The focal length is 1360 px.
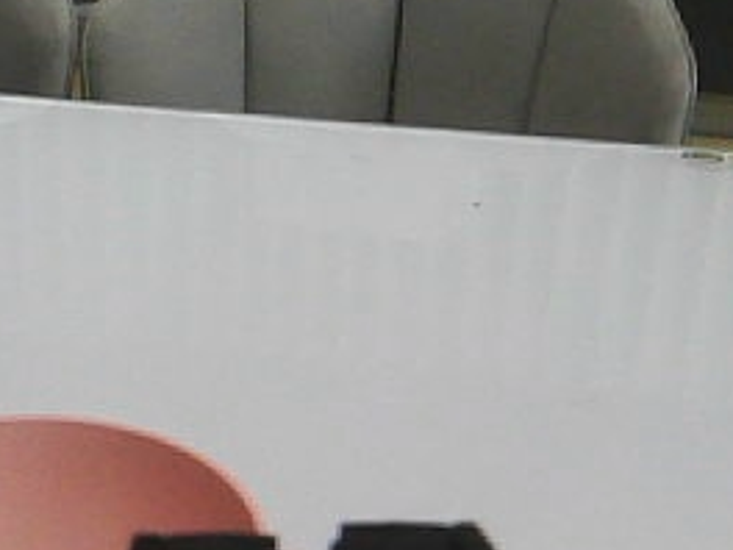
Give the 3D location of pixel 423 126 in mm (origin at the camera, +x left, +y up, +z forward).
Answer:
(-48, 126, 1166)

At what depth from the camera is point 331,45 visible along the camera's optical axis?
116.0cm

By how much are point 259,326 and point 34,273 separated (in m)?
0.117

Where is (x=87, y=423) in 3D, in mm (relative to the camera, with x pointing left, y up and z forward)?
(83, -44, 404)

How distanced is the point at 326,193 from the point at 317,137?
0.321 ft

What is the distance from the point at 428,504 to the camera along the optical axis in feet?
1.595

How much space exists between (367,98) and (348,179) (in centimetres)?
39.5

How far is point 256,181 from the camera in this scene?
0.776 meters

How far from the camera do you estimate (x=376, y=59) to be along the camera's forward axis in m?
1.170

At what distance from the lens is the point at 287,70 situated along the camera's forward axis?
1.156 m

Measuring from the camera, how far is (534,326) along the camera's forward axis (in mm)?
628

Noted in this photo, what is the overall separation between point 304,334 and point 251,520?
0.236m

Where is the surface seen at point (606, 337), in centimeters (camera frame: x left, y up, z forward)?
(-10.7, -2.8, 62.1)

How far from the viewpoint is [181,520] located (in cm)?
39.4

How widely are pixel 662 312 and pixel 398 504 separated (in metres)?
0.218

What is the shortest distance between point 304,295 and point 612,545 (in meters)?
0.216

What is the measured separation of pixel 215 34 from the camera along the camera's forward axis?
1.129m

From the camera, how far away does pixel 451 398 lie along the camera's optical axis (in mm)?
558
